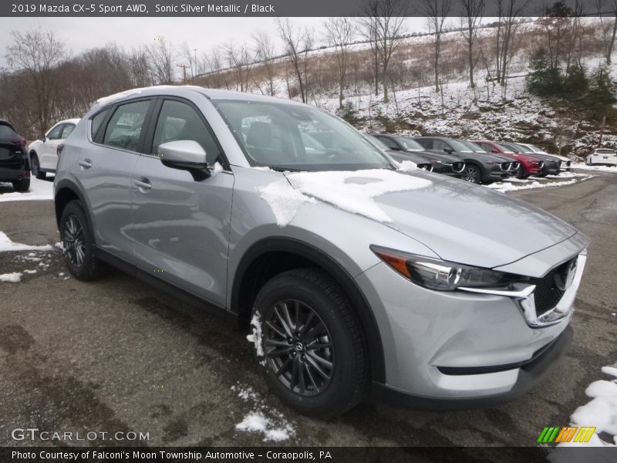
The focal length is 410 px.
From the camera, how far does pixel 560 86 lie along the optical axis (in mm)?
35000

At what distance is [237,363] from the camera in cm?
255

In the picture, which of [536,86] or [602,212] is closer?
[602,212]

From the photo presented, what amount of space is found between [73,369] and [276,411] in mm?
1292

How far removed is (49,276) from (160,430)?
271 cm

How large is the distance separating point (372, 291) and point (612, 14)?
63.8 m

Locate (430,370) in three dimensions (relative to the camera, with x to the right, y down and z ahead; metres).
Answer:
(0.50, 0.56, 1.65)

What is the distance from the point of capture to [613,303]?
3773 millimetres

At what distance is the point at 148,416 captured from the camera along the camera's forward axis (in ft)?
6.79

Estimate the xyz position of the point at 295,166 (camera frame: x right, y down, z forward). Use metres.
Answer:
(-0.08, -0.39, 2.43)

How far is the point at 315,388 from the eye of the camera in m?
1.99

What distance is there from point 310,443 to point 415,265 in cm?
101

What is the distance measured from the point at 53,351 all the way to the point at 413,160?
27.7ft

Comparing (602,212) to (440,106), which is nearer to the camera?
(602,212)

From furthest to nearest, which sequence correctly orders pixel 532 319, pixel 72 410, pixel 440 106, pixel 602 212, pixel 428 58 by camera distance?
pixel 428 58 > pixel 440 106 > pixel 602 212 > pixel 72 410 > pixel 532 319

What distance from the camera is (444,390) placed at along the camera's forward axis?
5.41 feet

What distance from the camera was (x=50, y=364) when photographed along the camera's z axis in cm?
249

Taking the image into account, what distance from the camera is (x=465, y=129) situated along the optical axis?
33969 mm

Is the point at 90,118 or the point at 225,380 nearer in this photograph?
the point at 225,380

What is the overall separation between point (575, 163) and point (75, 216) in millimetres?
32276

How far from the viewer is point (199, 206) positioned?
2406mm

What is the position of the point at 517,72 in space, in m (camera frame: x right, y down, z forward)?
(23.29, -17.69, 45.50)

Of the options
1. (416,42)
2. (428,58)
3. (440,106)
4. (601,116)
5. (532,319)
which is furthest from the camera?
(416,42)
